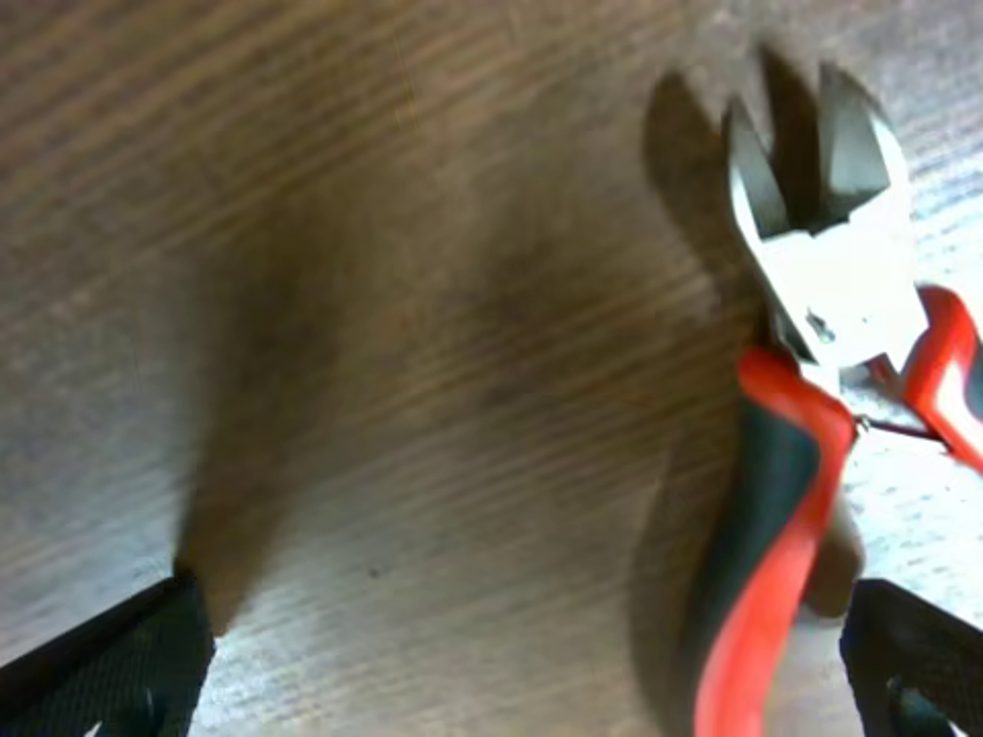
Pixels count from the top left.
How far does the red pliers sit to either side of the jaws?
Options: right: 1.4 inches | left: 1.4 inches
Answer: right: 1.4 inches
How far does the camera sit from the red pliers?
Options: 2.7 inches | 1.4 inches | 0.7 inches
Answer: 2.7 inches
